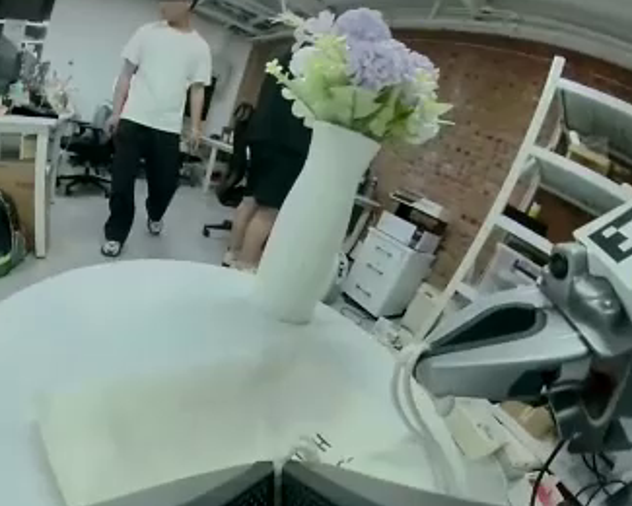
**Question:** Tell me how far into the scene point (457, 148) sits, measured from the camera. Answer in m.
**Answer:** 2.289 meters

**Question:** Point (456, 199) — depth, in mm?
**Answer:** 2275 millimeters

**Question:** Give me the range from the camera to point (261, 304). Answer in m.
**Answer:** 0.362 meters

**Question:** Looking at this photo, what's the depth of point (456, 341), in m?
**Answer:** 0.191 meters

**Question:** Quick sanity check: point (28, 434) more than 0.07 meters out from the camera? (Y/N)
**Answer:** Y

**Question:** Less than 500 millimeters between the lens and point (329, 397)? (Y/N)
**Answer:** Y

